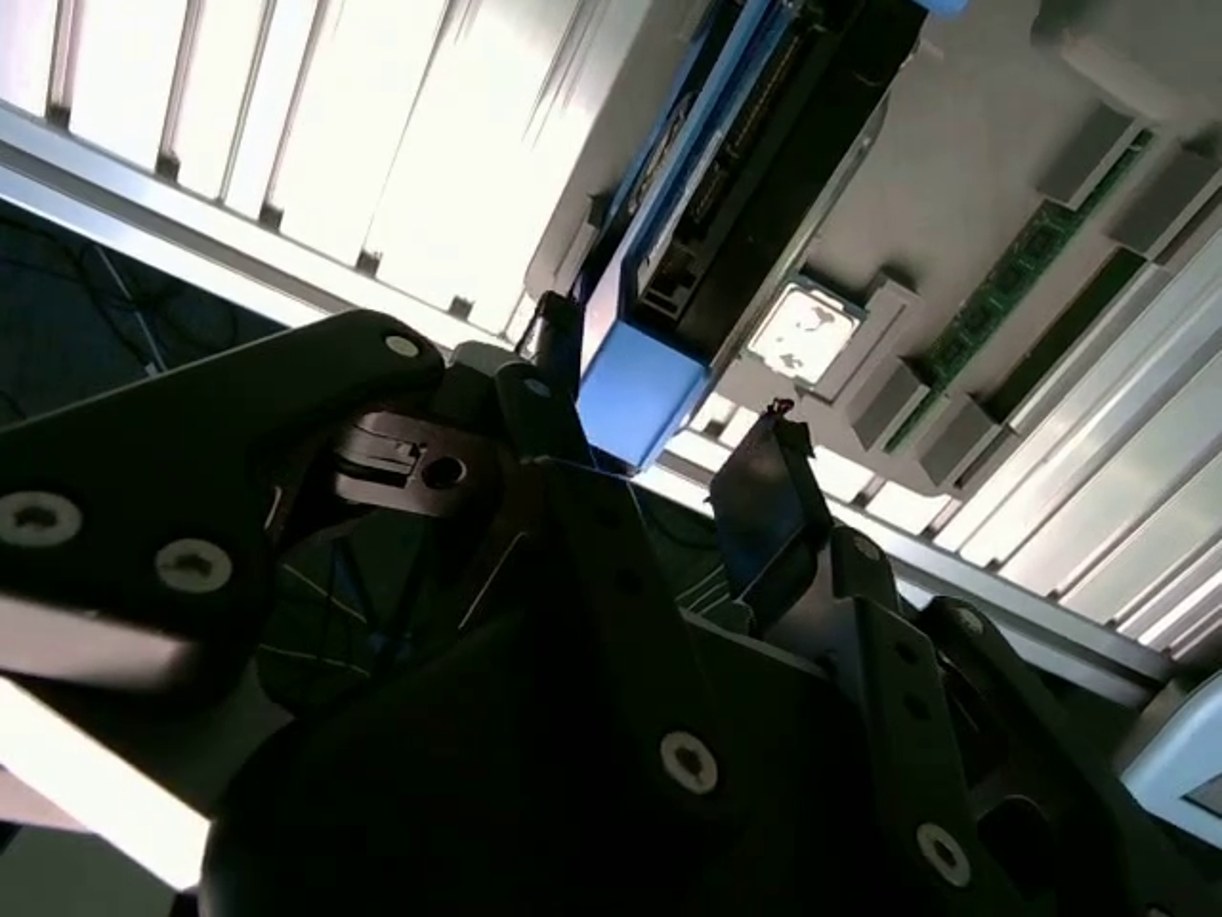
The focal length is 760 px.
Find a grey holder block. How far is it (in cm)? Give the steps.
Pixel: (884, 402)
Opposite edges: (857, 435), (912, 369)
Size in the image = sqrt((912 - 857)**2 + (435 - 369)**2) = 86 px
Physical size ~ 3.4 cm
Depth = focal length * physical size / size in the image = 760 * 3.4 / 86 = 30.0 cm
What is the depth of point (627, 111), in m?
0.264
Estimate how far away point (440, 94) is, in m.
0.266
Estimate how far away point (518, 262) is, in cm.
29.6
